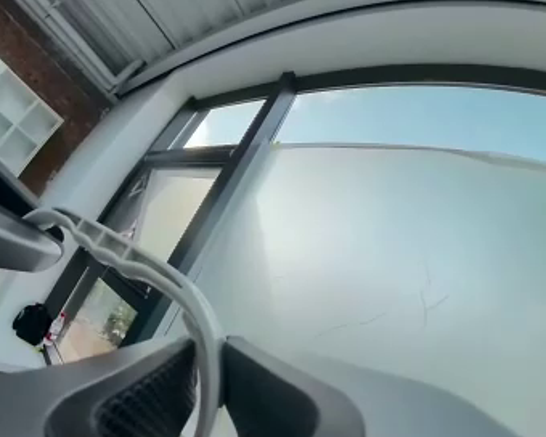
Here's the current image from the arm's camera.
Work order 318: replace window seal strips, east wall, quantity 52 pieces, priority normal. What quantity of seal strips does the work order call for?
The work order calls for 52 pieces.
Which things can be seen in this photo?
There are gripper fingers, a curved pale strip, dark-framed windows, a brick wall, a white shelf unit and a metal ceiling.
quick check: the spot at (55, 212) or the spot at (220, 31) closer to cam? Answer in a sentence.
The spot at (55, 212) is closest.
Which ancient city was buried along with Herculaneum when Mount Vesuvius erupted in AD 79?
Pompeii was buried in that eruption.
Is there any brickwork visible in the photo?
Yes, there is
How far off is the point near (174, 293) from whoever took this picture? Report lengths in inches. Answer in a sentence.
Its depth is about 3.8 inches.
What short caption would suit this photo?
Gripper holding a curved pale strip
